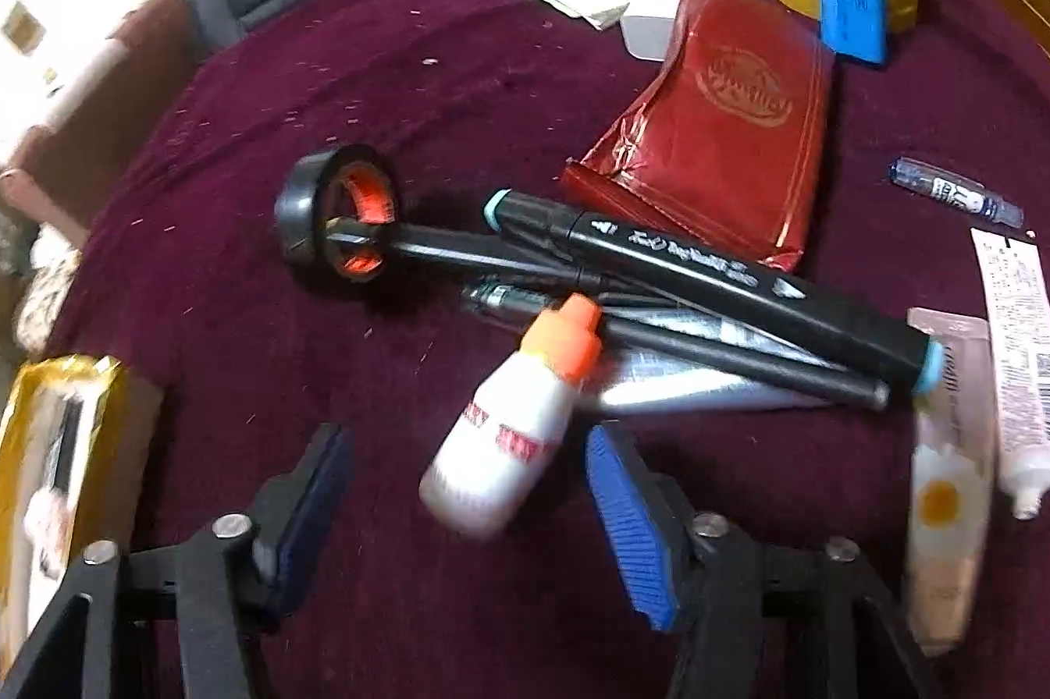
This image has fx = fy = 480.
With a horizontal ruler's zero at the left edge of the photo, which has the larger reading, the orange cap at (560, 338) or the black tape roll?
[A] the black tape roll [B] the orange cap

B

If a sheet were pulled sideways across the picture so it covered the black tape roll before the orange cap at (560, 338), which side would it come from, right or left?
[A] left [B] right

A

Which way should the camera pan to bring the red pouch to the centre of the view, left or right?
[A] right [B] left

A

Which half, top or bottom, does the red pouch occupy after the frame is given a three-quarter turn anticlockwise?
[A] bottom [B] top

A

